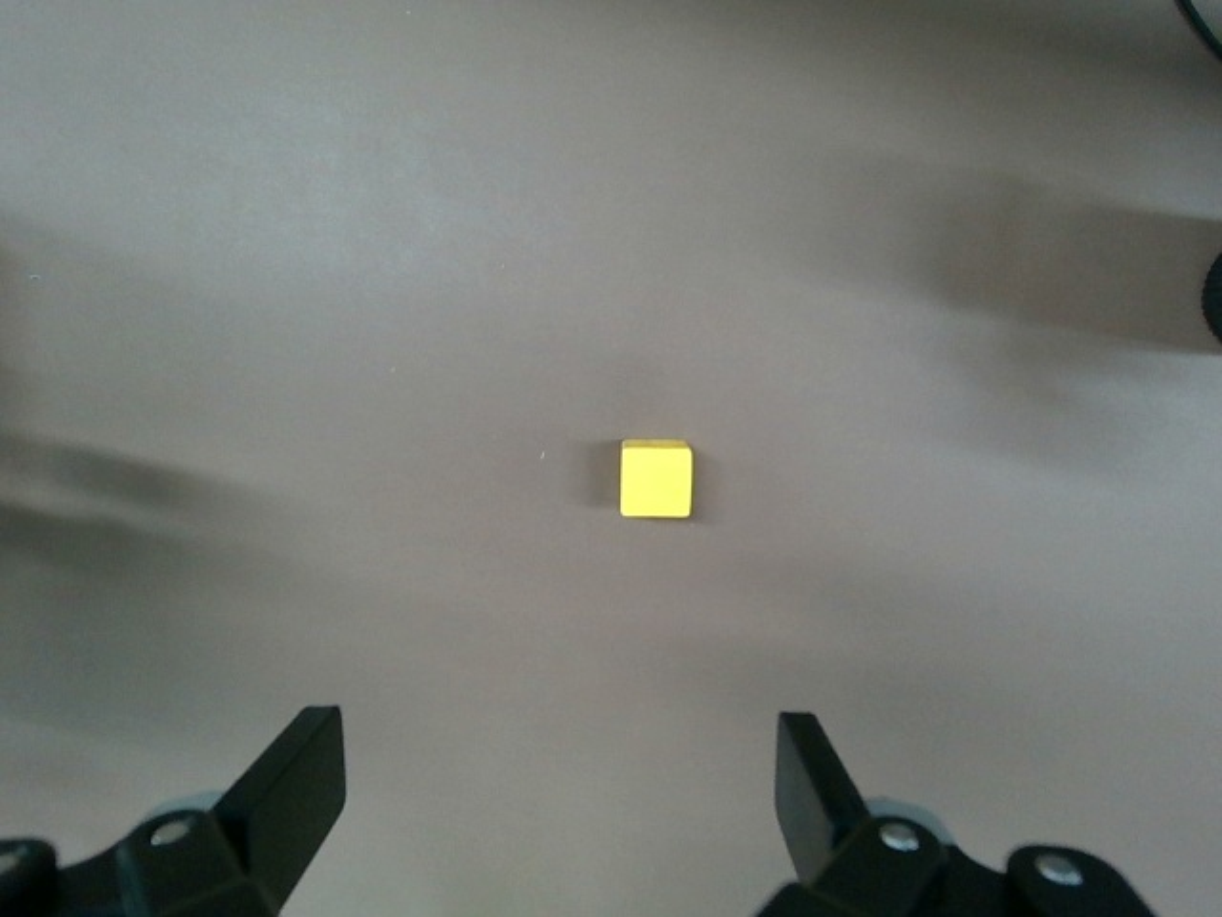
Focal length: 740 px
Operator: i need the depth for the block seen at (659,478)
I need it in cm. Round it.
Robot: 52 centimeters
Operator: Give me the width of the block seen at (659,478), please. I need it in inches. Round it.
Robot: 2 inches
